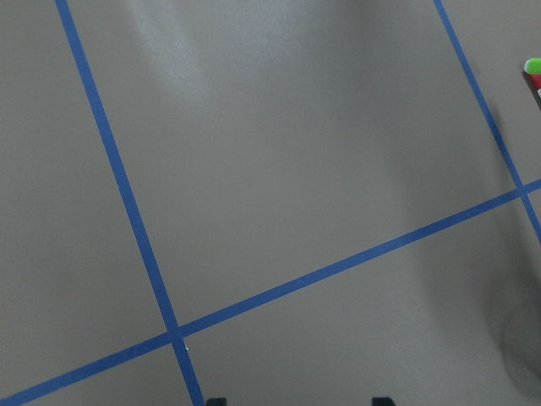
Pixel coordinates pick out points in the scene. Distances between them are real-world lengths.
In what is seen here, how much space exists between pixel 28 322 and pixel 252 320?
187 mm

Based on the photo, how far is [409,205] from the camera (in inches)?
16.16

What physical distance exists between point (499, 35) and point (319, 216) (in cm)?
32.4

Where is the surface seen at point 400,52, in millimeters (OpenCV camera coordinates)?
(145, -171, 438)

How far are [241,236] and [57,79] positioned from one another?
22.1 cm

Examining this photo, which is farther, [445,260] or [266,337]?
[445,260]

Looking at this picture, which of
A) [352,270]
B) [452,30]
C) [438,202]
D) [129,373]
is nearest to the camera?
[129,373]

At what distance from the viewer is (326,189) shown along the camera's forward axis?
395mm

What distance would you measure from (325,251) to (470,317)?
16.9 cm

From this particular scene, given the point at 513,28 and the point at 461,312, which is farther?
the point at 513,28

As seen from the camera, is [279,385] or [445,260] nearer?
[279,385]

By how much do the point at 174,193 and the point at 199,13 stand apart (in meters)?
0.19

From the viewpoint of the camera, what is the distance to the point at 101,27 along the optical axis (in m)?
0.37

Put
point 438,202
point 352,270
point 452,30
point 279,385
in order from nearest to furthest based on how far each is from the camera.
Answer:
point 279,385, point 352,270, point 438,202, point 452,30

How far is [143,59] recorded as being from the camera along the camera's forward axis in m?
0.38

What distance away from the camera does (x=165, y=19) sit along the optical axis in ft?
1.27

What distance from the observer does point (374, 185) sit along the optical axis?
1.332 feet

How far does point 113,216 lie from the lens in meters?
0.35

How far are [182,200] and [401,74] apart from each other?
27.5 centimetres

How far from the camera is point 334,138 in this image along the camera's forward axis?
15.95 inches

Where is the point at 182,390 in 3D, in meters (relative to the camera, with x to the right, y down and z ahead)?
(-0.076, 0.160, 0.338)

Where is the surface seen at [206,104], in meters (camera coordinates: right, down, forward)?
(-0.062, -0.098, 0.383)

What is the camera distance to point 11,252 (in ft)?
1.08
